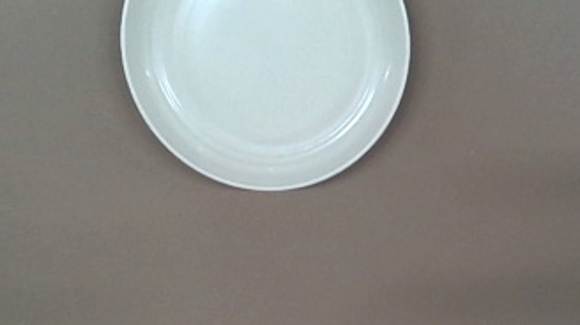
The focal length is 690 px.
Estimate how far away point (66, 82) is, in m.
0.500
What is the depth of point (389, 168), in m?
0.525
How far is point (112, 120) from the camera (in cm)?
51.0
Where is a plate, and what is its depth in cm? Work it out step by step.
Pixel: (267, 32)
Endpoints: (121, 42), (409, 42)
Apparent span = 409 - 121 = 288 px
Physical span ≈ 19.8 cm
Depth = focal length * physical span / apparent span = 690 * 19.8 / 288 = 47.4 cm
